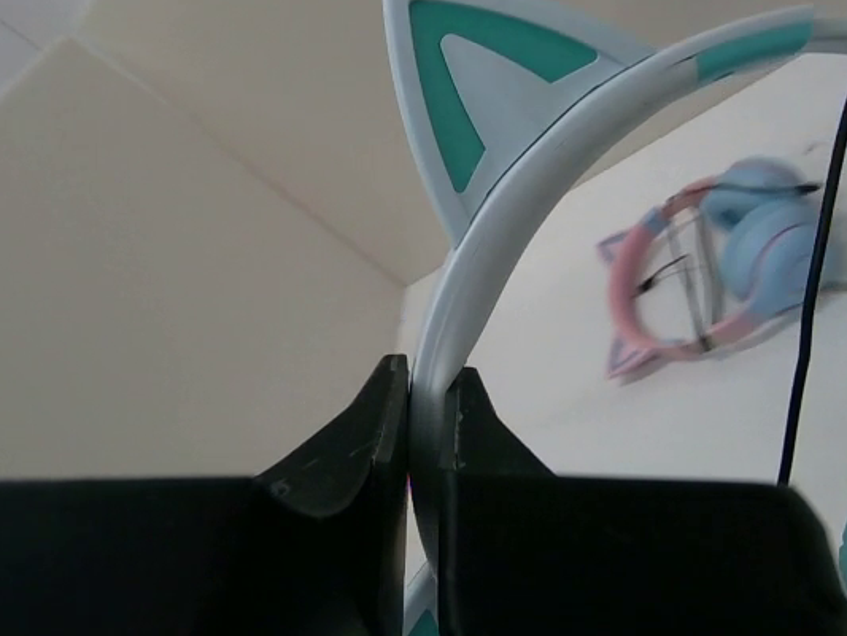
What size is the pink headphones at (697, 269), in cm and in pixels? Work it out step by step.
Actual size ≈ 20.1 cm
Edge pixels: (610, 310), (816, 214)
Size in the image = √((816 - 610)² + (310 - 214)²) = 227 px
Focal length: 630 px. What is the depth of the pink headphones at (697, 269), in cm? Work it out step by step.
Distance = focal length × actual size / size in the image = 630 × 20.1 / 227 = 55.8 cm
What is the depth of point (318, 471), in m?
0.079
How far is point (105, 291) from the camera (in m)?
0.614
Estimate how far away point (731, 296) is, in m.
0.549
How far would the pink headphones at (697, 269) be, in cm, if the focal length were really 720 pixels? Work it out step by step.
Distance = focal length × actual size / size in the image = 720 × 20.1 / 227 = 63.8 cm
